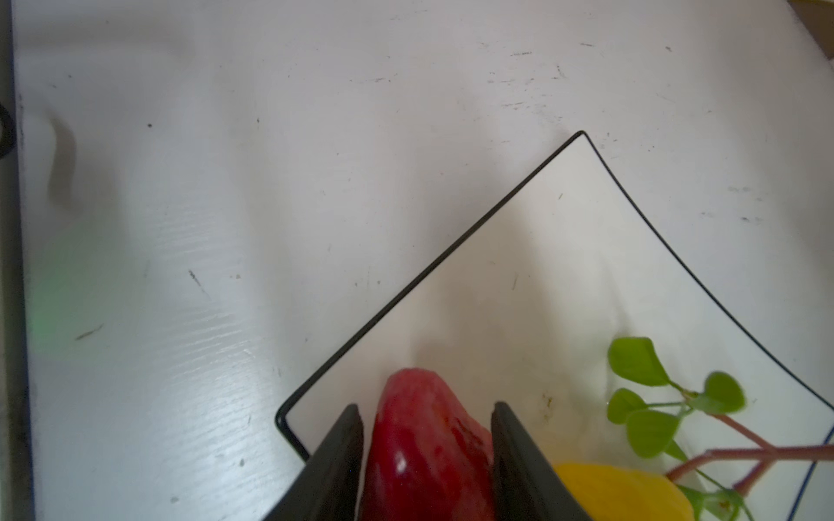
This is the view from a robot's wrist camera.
Is it accurate to tell a viewer of this photo that the red fruit near (x=429, y=450) sits on the left side of the yellow pear near (x=622, y=494)?
Answer:
yes
Going left to right through the image, is the red fruit near (x=429, y=450) the first of the red fruit near (x=429, y=450) and the yellow pear near (x=622, y=494) you would count?
Answer:
yes
